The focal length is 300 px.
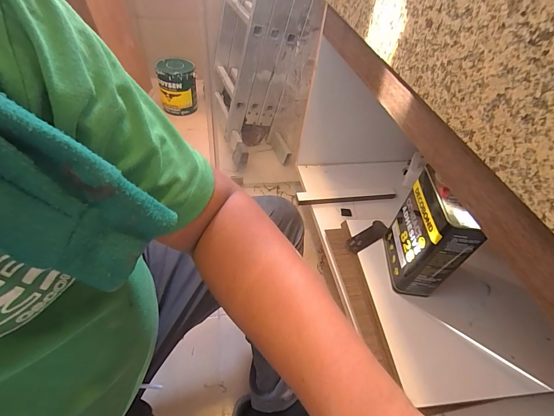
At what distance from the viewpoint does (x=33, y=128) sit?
0.485 ft

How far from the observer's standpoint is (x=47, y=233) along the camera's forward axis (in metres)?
0.16

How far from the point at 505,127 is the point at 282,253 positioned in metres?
0.22

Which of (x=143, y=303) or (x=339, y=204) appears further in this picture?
(x=339, y=204)

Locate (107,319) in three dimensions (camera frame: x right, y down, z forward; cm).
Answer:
(-15.7, 10.4, 28.0)

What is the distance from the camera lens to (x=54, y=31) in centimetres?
17.4

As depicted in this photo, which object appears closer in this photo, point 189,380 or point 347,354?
point 347,354

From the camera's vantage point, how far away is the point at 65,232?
6.71 inches

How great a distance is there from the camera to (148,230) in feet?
0.68

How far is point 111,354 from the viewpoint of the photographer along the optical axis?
0.925 ft

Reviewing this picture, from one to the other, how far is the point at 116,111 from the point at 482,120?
0.31 m

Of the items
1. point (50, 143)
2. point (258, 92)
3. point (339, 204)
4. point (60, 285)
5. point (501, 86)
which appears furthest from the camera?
point (258, 92)

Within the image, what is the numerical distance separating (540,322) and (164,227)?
2.784 ft

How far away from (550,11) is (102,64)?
324 mm

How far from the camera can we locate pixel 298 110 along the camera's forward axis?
1.00m

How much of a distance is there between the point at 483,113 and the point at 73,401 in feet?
1.44

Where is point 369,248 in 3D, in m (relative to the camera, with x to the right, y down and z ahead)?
(0.235, 0.104, 0.765)

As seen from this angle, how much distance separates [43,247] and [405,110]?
0.46 m

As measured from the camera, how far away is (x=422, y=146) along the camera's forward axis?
16.43 inches

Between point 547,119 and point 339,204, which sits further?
point 339,204

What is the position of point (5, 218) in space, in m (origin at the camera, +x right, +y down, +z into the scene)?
(-0.130, 0.005, 0.144)

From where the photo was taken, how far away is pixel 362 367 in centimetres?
19.8

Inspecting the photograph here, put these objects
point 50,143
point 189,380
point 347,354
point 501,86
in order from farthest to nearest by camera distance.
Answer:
point 189,380
point 501,86
point 347,354
point 50,143
